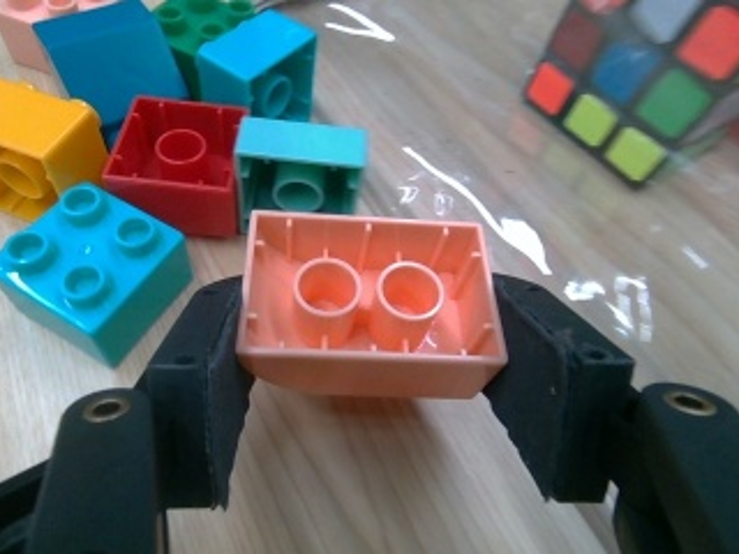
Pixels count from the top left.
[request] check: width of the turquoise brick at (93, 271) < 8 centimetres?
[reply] Yes.
